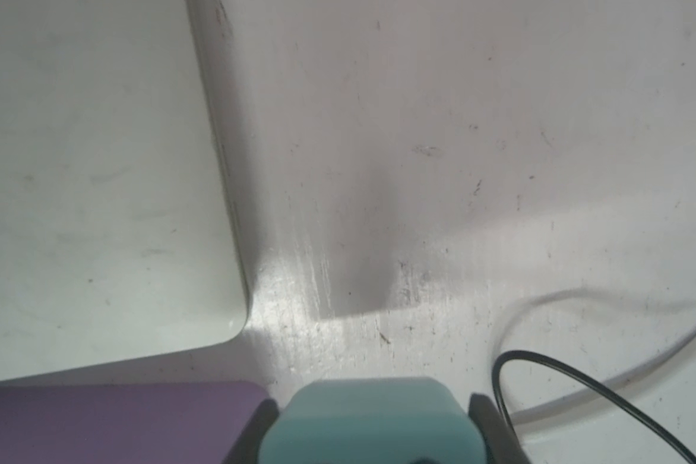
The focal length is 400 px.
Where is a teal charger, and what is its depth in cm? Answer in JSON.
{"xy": [355, 429], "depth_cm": 7.0}
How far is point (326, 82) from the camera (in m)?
0.117
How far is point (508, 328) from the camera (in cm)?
14.8
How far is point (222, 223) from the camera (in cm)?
11.6
